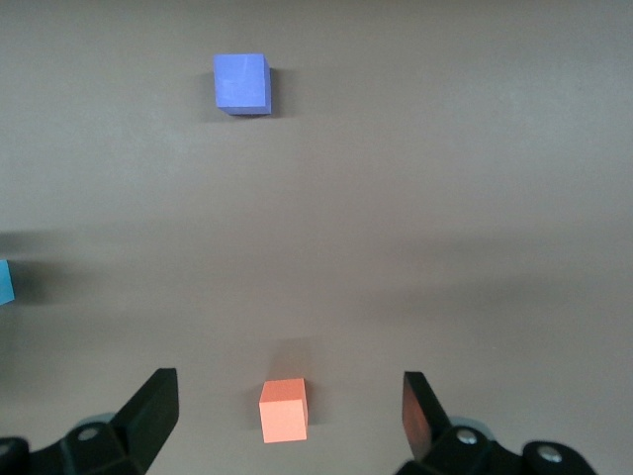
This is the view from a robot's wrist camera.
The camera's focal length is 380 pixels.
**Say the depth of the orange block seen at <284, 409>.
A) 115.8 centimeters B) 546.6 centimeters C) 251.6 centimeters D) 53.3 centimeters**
D) 53.3 centimeters

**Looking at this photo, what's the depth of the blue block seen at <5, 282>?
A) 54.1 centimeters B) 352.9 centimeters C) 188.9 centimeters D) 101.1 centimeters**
A) 54.1 centimeters

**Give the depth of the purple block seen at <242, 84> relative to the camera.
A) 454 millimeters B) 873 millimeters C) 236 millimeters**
A) 454 millimeters

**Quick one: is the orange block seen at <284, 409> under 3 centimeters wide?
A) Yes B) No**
B) No

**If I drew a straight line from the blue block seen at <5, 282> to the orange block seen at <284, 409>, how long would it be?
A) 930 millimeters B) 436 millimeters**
B) 436 millimeters

